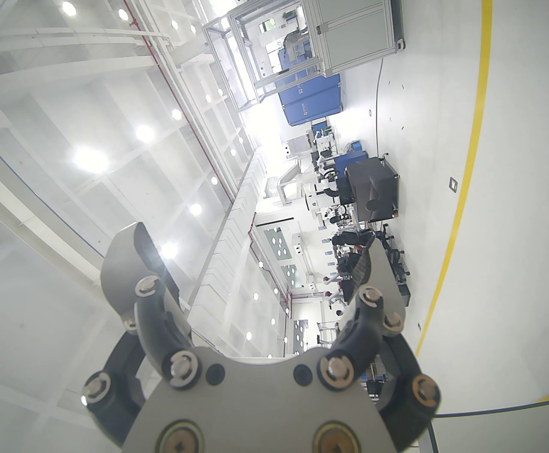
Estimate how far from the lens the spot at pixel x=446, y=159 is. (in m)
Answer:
1.55
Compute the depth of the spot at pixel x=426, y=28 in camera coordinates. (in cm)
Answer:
131
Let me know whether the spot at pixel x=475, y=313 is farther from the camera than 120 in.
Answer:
No
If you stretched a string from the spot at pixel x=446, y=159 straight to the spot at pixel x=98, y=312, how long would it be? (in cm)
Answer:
466
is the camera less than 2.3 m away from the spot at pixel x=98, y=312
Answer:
No
